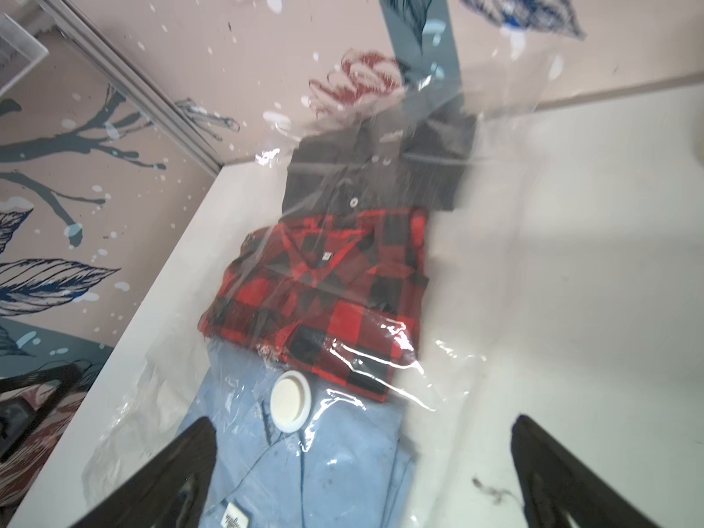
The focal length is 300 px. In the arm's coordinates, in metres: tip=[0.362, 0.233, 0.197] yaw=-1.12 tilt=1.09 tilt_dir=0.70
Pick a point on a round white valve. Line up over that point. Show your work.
Round white valve: at (292, 391)
Going straight down, the gripper lands at: (462, 453)
Error right in the image ≈ -0.147 m
Error up in the image ≈ 0.049 m
Image right, in the arm's axes = (cos(yaw), sin(yaw)) = (cos(-1.12), sin(-1.12)) = (0.436, -0.900)
Image up, in the arm's axes = (-sin(yaw), cos(yaw)) = (0.900, 0.436)
Move = error right × image right + error up × image up = -0.147 × (0.436, -0.900) + 0.049 × (0.900, 0.436) = (-0.020, 0.154) m
Target = tip + move = (0.362, 0.233) + (-0.020, 0.154) = (0.342, 0.387) m
Length of the move = √((-0.020)² + 0.154²) = 0.155 m
Lined up before the move (within 0.02 m)? 0.155 ≥ 0.02, so no
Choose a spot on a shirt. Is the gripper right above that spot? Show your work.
Shirt: at (318, 301)
Going straight down, the gripper lands at: (462, 453)
Error right in the image ≈ -0.127 m
Error up in the image ≈ 0.138 m
Image right, in the arm's axes = (cos(yaw), sin(yaw)) = (cos(-1.12), sin(-1.12)) = (0.436, -0.900)
Image up, in the arm's axes = (-sin(yaw), cos(yaw)) = (0.900, 0.436)
Move = error right × image right + error up × image up = -0.127 × (0.436, -0.900) + 0.138 × (0.900, 0.436) = (0.069, 0.174) m
Target = tip + move = (0.362, 0.233) + (0.069, 0.174) = (0.431, 0.407) m
Length of the move = √(0.069² + 0.174²) = 0.187 m
Lined up (within 0.02 m)? 0.187 ≥ 0.02, so no
